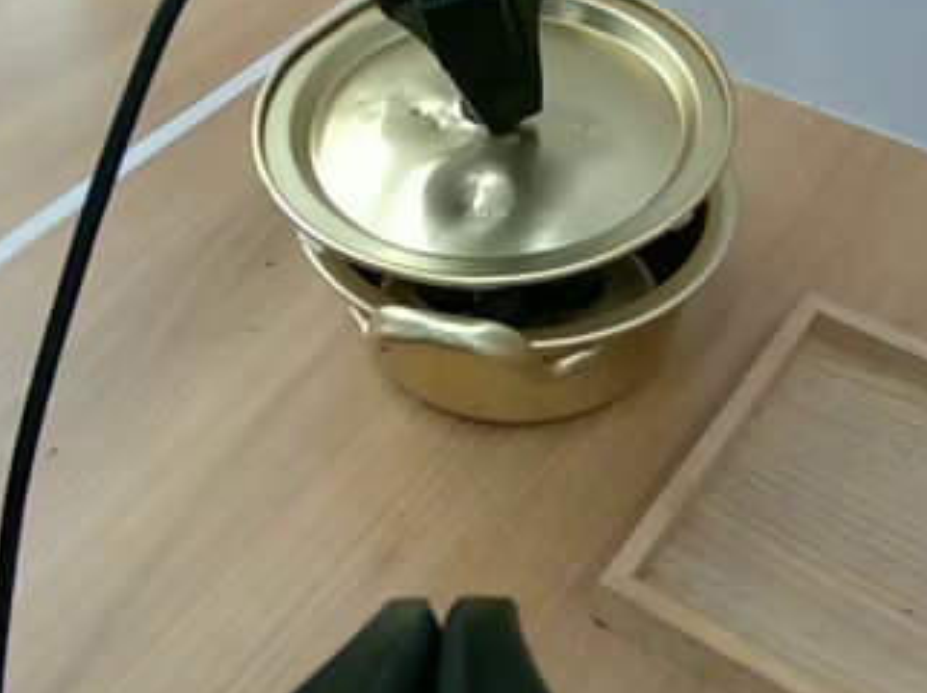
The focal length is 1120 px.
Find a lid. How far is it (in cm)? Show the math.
Location: (371, 151)
Edges: (260, 168), (732, 104)
Apparent span = √((732 - 260)² + (168 - 104)²) = 476 px
True span ≈ 16.7 cm
Distance from the camera = focal length × true span / apparent span = 1120 × 16.7 / 476 = 39.3 cm
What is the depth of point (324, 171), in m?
0.39
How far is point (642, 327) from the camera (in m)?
0.38
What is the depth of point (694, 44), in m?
0.42
